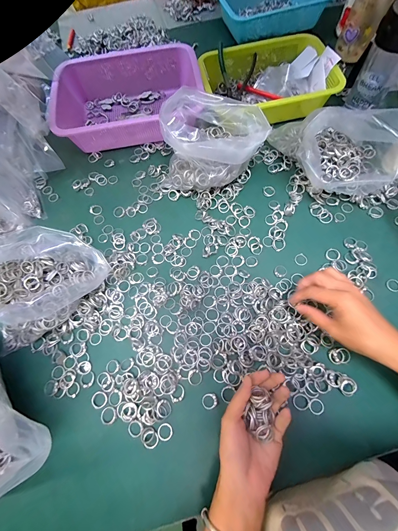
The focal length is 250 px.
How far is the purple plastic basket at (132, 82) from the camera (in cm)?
54.1
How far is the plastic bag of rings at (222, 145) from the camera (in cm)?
43.1
